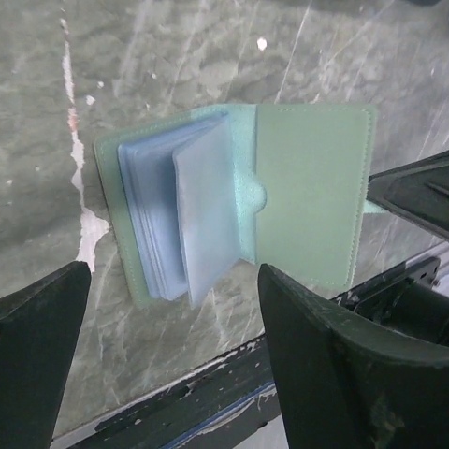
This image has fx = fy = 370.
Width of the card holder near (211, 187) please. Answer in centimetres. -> 13.3 centimeters
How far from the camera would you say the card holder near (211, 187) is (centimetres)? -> 21.0 centimeters
